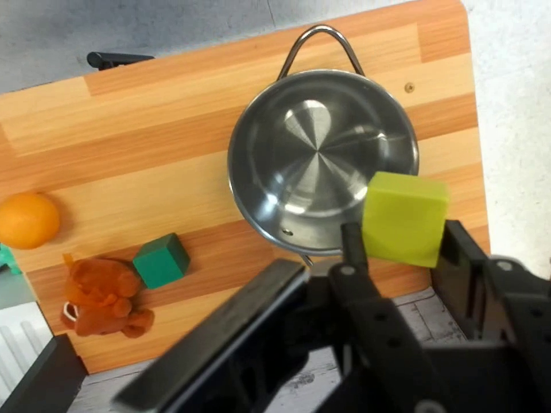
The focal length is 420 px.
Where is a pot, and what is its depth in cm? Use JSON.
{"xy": [317, 154], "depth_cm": 32.7}
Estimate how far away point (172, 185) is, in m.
0.331
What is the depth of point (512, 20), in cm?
81.9
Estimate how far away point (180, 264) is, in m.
0.326
